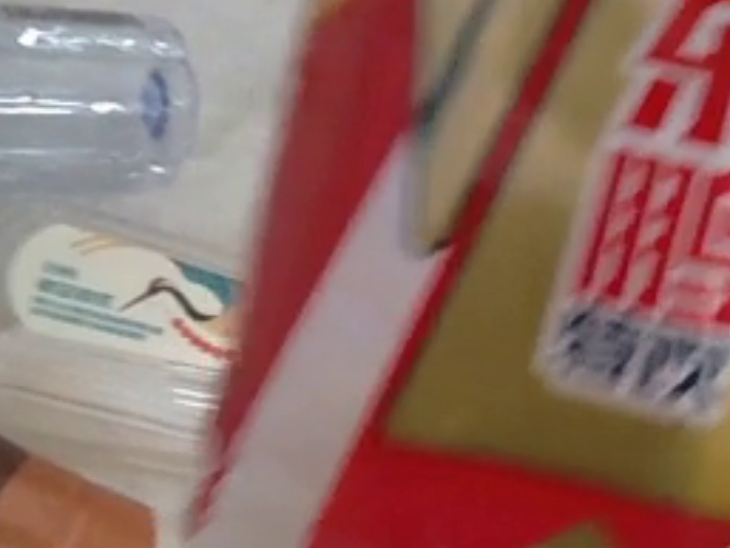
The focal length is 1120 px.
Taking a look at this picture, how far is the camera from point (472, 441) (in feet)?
0.328

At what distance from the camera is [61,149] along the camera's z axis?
0.341 m

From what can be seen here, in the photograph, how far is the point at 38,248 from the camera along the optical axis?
286mm

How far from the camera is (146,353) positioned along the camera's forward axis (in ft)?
0.933

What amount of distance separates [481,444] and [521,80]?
3.2 centimetres

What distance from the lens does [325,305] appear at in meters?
0.104

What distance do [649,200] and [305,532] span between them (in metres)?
0.045

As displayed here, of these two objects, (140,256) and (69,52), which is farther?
(69,52)

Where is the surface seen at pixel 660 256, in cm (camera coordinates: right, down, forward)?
(2.5, -0.1, 9.3)

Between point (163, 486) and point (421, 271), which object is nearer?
point (421, 271)

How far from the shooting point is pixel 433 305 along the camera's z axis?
0.098m

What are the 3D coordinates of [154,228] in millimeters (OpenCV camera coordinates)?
(-68, -15, 373)

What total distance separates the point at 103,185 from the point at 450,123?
28.6 centimetres

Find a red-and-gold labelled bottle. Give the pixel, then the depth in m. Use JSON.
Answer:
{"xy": [651, 259], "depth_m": 0.093}

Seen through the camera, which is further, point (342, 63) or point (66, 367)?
point (66, 367)

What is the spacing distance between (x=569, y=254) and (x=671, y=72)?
1.7cm

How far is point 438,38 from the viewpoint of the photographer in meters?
0.094

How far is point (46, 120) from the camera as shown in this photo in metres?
0.332
